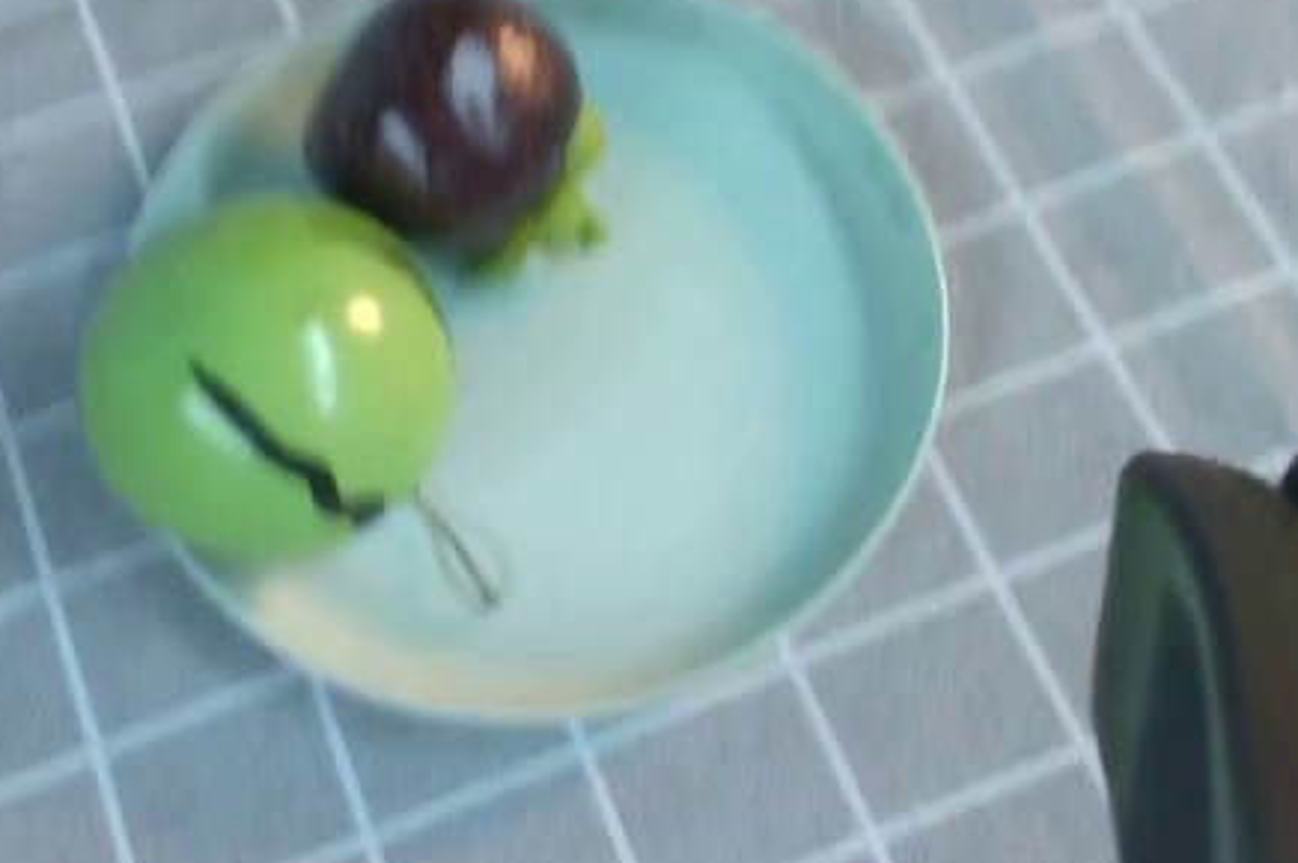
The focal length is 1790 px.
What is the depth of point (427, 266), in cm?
44.3
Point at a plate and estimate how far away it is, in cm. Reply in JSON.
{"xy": [698, 403], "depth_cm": 42.7}
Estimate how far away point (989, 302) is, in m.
0.44
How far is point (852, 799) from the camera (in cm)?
38.8
